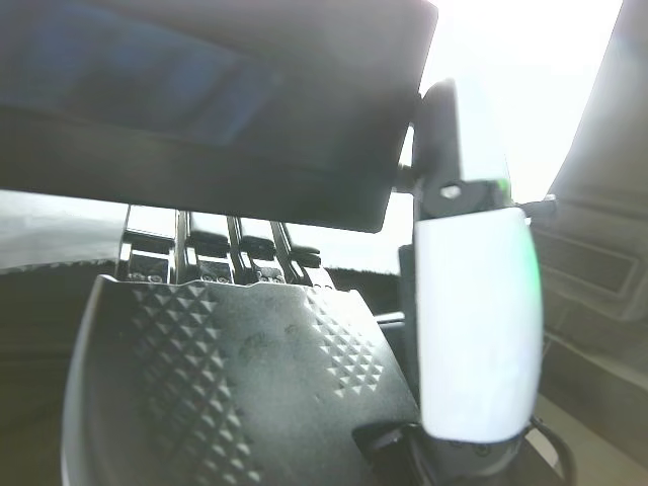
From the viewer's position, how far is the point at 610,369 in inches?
80.77

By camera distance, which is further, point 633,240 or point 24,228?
point 633,240

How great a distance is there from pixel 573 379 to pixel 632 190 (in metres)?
1.48

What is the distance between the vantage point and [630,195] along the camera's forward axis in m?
1.58

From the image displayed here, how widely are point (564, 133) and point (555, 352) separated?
252.3 cm

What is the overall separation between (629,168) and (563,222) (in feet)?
1.21

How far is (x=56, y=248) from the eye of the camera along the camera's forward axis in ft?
1.09

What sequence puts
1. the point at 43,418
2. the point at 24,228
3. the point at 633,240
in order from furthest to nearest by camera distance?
the point at 633,240 → the point at 43,418 → the point at 24,228

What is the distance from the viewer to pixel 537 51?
46.6 cm

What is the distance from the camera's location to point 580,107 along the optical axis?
1.793 ft

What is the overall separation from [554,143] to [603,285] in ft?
5.41

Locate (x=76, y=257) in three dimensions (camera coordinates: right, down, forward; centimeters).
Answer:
(-26.9, -1.0, 34.5)

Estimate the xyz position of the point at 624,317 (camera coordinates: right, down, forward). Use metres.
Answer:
(1.561, 0.269, 1.768)

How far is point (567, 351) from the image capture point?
7.888 ft

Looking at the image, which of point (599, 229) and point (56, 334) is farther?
point (599, 229)

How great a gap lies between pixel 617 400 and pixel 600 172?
142.6cm

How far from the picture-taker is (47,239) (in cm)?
32.2

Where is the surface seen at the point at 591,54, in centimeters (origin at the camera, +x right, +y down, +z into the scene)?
(40.4, -33.5, 51.0)

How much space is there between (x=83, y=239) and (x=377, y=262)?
37.3 centimetres

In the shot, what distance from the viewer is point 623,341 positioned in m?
1.91

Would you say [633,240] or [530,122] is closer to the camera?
[530,122]

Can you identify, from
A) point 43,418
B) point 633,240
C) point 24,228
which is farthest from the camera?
point 633,240

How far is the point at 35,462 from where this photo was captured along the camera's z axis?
413mm
